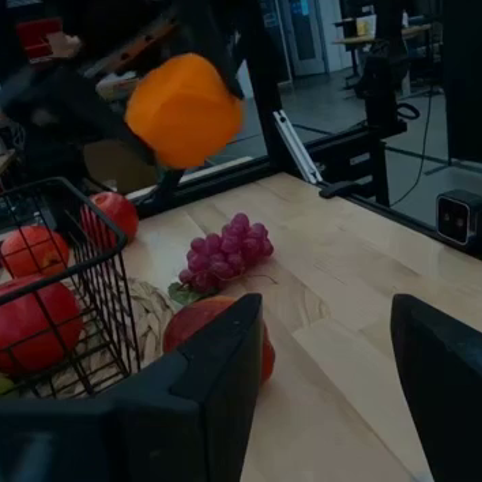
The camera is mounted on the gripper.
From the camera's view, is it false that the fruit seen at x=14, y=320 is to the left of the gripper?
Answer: no
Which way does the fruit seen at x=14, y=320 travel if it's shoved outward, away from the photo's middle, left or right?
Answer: left
